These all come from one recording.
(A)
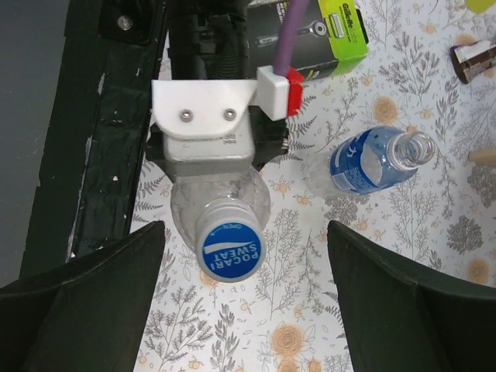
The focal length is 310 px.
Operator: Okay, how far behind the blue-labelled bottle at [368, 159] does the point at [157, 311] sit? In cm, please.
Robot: 13 cm
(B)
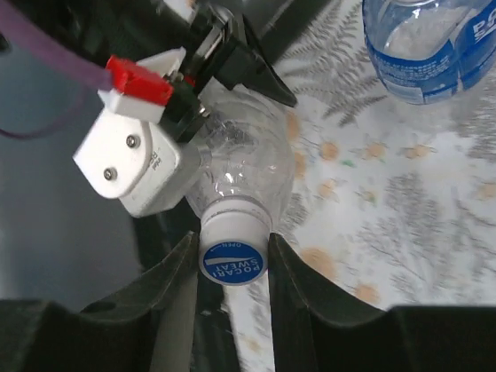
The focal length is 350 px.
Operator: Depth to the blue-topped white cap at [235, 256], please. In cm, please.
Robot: 13 cm
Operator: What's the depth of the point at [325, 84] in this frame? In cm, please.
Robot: 35 cm
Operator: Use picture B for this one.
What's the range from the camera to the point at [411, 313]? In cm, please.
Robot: 3 cm
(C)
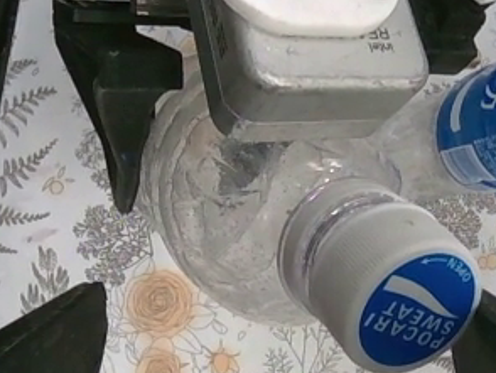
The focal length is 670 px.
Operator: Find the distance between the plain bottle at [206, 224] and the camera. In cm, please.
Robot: 16 cm
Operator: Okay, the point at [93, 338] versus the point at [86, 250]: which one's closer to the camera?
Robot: the point at [93, 338]
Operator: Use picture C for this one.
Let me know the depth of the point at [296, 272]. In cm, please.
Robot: 14 cm
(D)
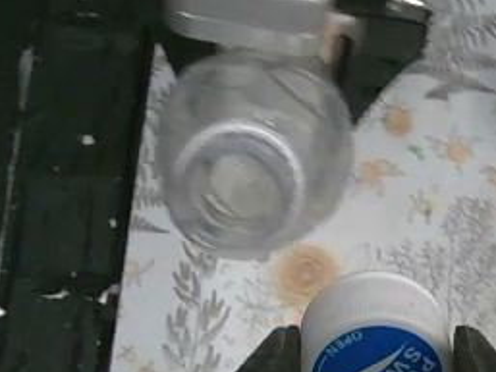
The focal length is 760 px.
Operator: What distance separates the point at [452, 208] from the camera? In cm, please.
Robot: 48 cm
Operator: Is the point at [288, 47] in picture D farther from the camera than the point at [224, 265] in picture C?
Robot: yes
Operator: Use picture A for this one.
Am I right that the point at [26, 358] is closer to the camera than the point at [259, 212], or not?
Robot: yes
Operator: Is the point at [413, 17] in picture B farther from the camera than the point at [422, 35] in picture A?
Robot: no
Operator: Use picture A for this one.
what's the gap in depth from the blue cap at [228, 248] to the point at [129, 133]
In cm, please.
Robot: 29 cm
